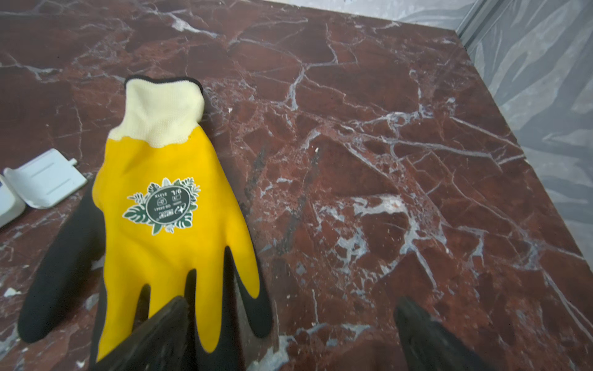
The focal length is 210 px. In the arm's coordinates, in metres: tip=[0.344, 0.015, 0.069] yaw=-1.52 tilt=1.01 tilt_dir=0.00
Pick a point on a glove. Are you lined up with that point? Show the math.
Glove: at (167, 225)
Spot straight below the gripper: (279, 312)
Error right in the picture ≈ -0.076 m
Error up in the picture ≈ 0.045 m
Picture right, in the arm's axes = (cos(yaw), sin(yaw)) = (cos(-1.52), sin(-1.52)) = (0.051, -0.999)
Picture up, in the arm's axes = (-sin(yaw), cos(yaw)) = (0.999, 0.051)
Move = error right · picture right + error up · picture up = -0.076 · (0.051, -0.999) + 0.045 · (0.999, 0.051) = (0.041, 0.078) m
Goal = tip + move = (0.344, 0.015) + (0.041, 0.078) = (0.385, 0.093) m
Distance to move = √(0.041² + 0.078²) = 0.088 m
Lined up (within 0.02 m)? 0.088 ≥ 0.02, so no
